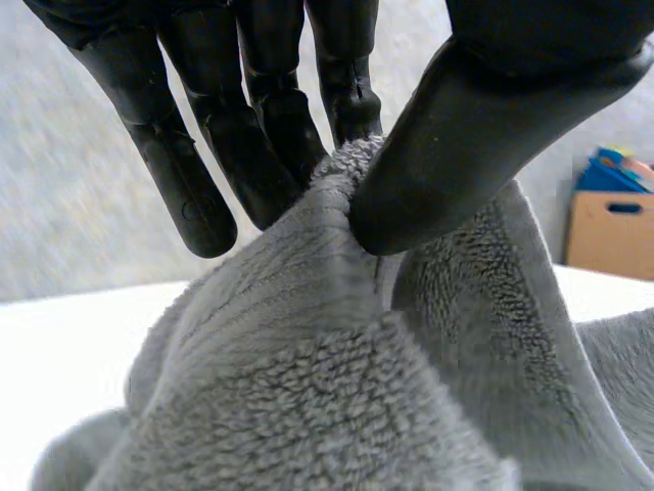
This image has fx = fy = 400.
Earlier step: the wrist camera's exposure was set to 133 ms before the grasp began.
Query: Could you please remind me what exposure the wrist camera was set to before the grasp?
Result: The wrist camera's exposure was set to 133 ms.
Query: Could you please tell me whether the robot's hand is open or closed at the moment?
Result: The hand looks closed, with its thumb and fingers pinching the fabric.
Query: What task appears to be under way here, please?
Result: Handling a towel, perhaps folding it.
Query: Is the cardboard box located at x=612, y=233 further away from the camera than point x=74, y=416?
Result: Yes.
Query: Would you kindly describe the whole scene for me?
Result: A black robotic hand is holding up part of a grey, fluffy towel above a white surface. Behind it is a pale, mottled grey background, and at the right edge there is a brown box with a handle hole and something blue and yellow at its top.
